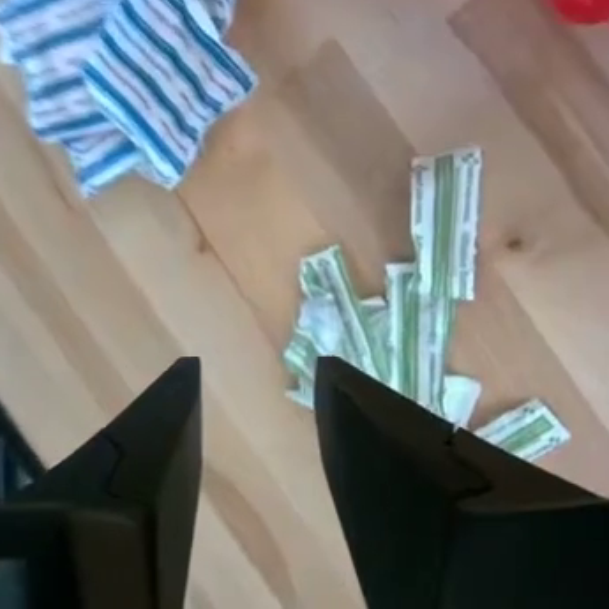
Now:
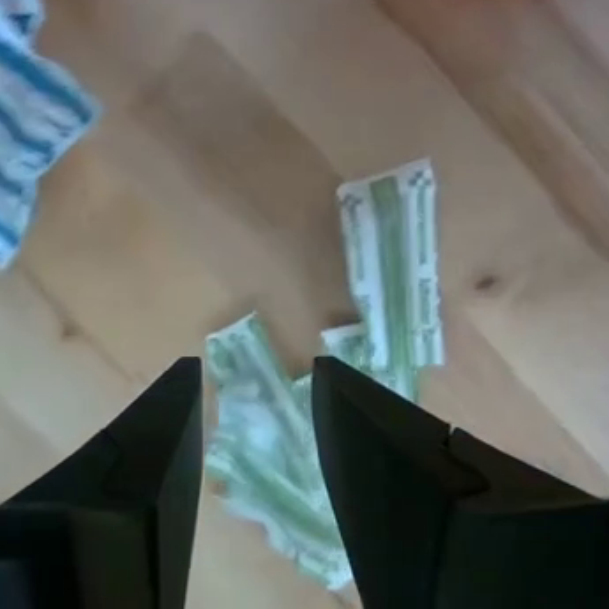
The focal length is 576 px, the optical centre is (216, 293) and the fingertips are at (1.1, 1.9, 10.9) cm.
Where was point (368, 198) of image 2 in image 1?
[432, 168]
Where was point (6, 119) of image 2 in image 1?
[195, 85]
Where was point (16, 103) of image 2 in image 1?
[205, 74]
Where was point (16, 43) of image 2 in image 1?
[212, 35]
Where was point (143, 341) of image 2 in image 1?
[254, 259]
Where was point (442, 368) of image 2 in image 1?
[472, 302]
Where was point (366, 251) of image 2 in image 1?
[425, 204]
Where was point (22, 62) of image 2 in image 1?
[214, 48]
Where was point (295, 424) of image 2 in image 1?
[356, 331]
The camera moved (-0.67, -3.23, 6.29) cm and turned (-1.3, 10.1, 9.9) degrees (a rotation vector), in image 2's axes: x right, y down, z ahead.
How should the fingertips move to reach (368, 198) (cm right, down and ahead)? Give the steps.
Same point in image 1: (432, 168)
Lens distortion: small
With the camera's turn undone = (432, 168) rotated by (1.3, -10.1, -9.9) degrees = (299, 135)
Disparity in x = 299 − 368 = -69 px
Pixels from centre = 299 − 216 = 83 px
Depth = (focal length × move right − pixels from centre × move ahead) / disparity = (576 × (-0.67) − 83 × 6.29) / (-69) = (-385.92 − 522.07) / (-69) = -907.99 / (-69) = 13.2 cm
Right of the camera = (x − centre x) × depth / focal length = (368 − 216) × 13.2 / 576 = 3.5 cm
Down from the camera = (y − centre y) × depth / focal length = (198 − 293) × 13.2 / 576 = -2.2 cm
Offset = (right, down, depth) − fingertips = (3.5, -2.2, 13.2) − (1.1, 1.9, 10.9) = (2.4, -4.1, 2.3) cm
Between the fingers? no
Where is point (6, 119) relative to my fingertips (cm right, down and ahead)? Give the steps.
Same point in image 1: (195, 85)
Lens distortion: small
With the camera's turn undone = (195, 85) rotated by (1.3, -10.1, -9.9) degrees = (53, 80)
Disparity in x = 53 − 6 = 47 px
Pixels from centre = 53 − 216 = -163 px
Depth = (focal length × move right − pixels from centre × move ahead) / disparity = (576 × (-0.67) − (-163) × 6.29) / 47 = (-385.92 − (-1025.27)) / 47 = 639.35 / 47 = 13.6 cm
Right of the camera = (x − centre x) × depth / focal length = (6 − 216) × 13.6 / 576 = -5.0 cm
Down from the camera = (y − centre y) × depth / focal length = (119 − 293) × 13.6 / 576 = -4.1 cm
Offset = (right, down, depth) − fingertips = (-5.0, -4.1, 13.6) − (1.1, 1.9, 10.9) = (-6.1, -6.0, 2.7) cm
Between the fingers? no
